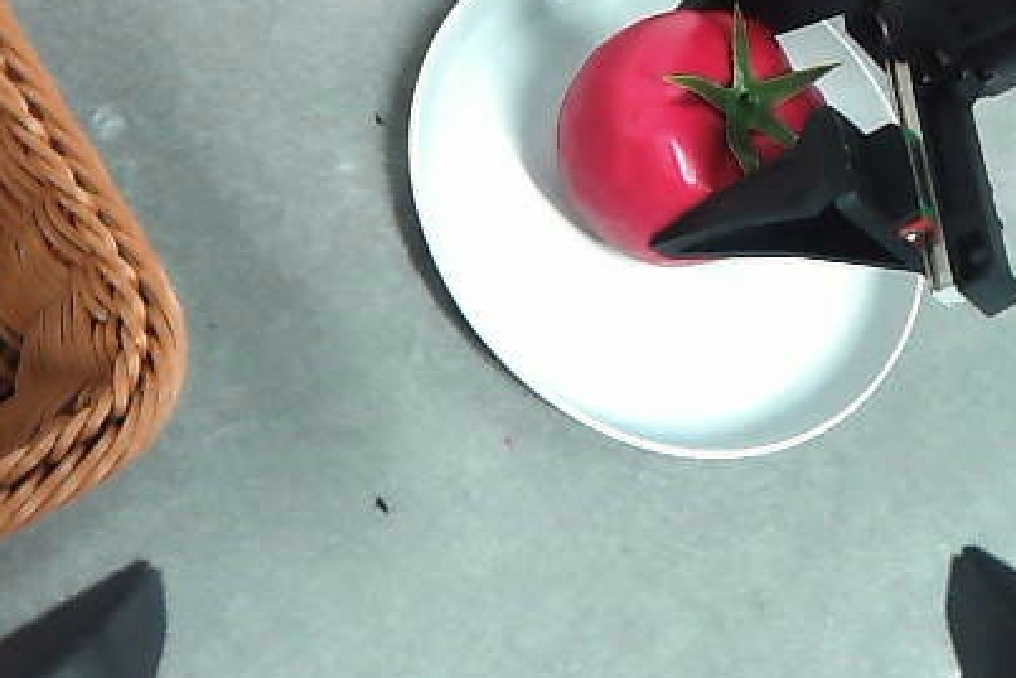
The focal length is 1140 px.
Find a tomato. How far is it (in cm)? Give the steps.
Location: (684, 102)
Edge pixels: (578, 207), (764, 30)
Size in the image = √((764 - 578)² + (207 - 30)²) = 257 px
Actual size ≈ 7.6 cm
Distance = focal length · actual size / size in the image = 1140 · 7.6 / 257 = 33.7 cm
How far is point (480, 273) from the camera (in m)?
0.357
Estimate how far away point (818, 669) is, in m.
0.363
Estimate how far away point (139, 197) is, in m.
0.332
